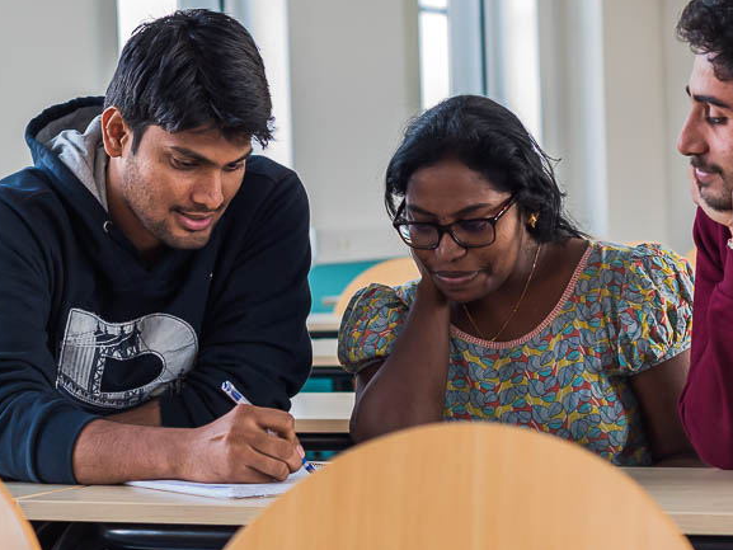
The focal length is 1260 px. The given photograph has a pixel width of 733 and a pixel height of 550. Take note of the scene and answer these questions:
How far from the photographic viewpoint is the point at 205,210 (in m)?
1.79

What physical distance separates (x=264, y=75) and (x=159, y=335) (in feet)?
1.35

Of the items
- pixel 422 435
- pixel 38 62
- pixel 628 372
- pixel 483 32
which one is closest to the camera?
pixel 422 435

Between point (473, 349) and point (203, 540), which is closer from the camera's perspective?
point (203, 540)

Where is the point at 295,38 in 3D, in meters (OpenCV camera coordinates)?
(-0.26, -0.87, 4.62)

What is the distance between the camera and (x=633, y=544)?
87cm

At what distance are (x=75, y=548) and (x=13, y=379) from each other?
0.87ft

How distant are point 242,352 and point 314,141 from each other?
296 centimetres

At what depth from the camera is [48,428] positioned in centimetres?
159

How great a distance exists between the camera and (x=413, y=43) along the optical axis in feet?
17.2

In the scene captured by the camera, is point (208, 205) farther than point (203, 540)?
Yes

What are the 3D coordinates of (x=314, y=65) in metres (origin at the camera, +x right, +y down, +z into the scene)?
(-0.20, -0.79, 4.73)

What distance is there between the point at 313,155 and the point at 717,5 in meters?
3.26

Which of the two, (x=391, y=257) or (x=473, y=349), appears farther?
(x=391, y=257)

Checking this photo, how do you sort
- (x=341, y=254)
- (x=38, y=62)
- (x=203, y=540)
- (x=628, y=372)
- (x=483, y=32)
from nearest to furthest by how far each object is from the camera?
(x=203, y=540), (x=628, y=372), (x=38, y=62), (x=341, y=254), (x=483, y=32)

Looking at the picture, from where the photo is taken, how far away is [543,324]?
183 cm

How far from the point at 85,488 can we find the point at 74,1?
8.45 feet

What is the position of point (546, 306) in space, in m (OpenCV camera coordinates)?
(0.26, 0.05, 1.84)

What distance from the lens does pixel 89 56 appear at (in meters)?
3.88

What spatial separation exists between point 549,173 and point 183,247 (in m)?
0.57

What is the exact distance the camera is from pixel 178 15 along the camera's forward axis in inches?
70.7

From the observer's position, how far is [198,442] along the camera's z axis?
5.03 feet

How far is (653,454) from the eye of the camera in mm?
1807
